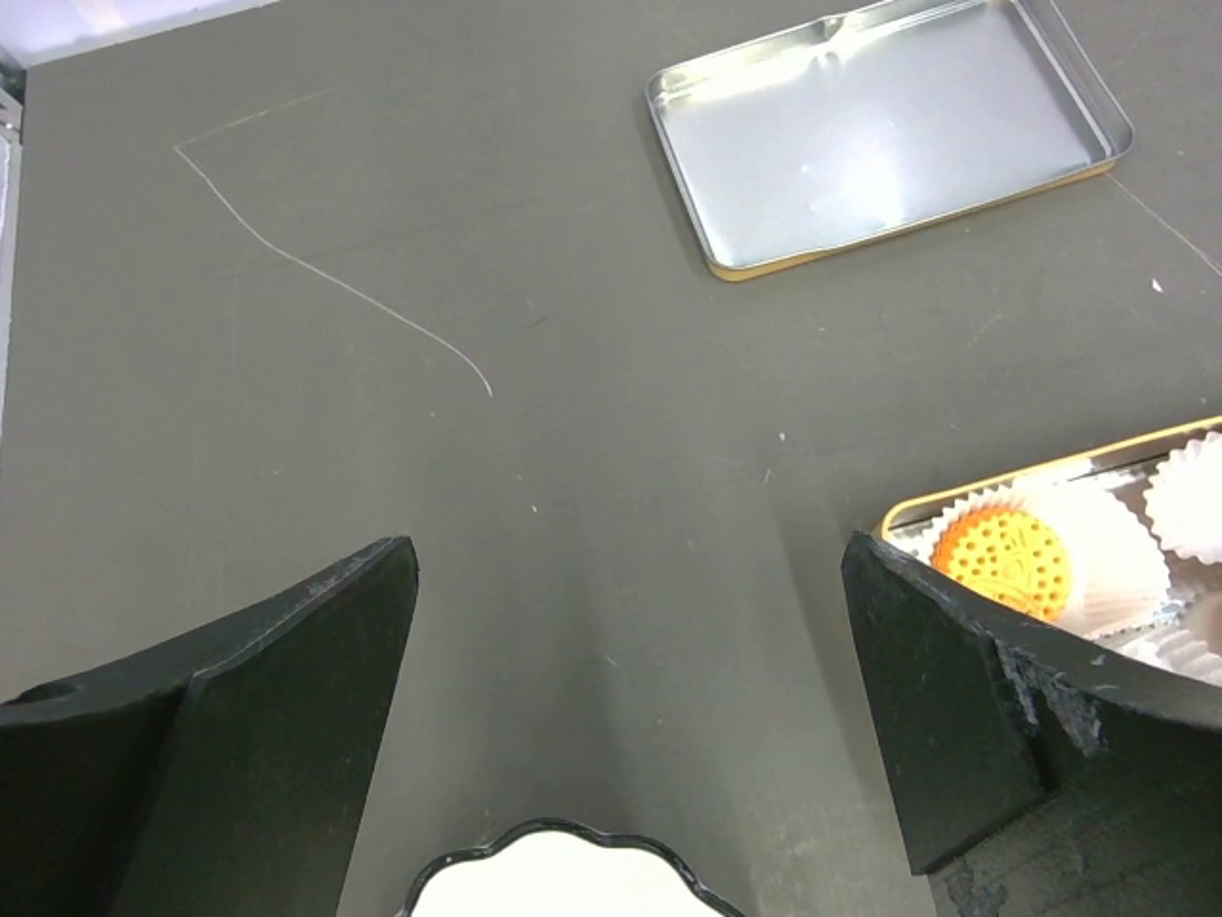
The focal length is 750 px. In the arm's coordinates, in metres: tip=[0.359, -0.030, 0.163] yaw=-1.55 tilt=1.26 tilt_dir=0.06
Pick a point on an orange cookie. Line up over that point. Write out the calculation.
Orange cookie: at (999, 553)
Going straight down, the gripper lands at: (673, 654)
Offset right in the picture: about 0.114 m
Offset up in the picture: about 0.029 m
Picture right, in the arm's axes = (cos(yaw), sin(yaw)) = (cos(-1.55), sin(-1.55)) = (0.021, -1.000)
Picture up, in the arm's axes = (-sin(yaw), cos(yaw)) = (1.000, 0.021)
Move = offset right * picture right + offset up * picture up = 0.114 * (0.021, -1.000) + 0.029 * (1.000, 0.021) = (0.031, -0.113) m
Target = tip + move = (0.359, -0.030) + (0.031, -0.113) = (0.390, -0.143) m
Length of the move = sqrt(0.031^2 + (-0.113)^2) = 0.117 m
Already lined up (within 0.02 m)? 0.117 >= 0.02, so no
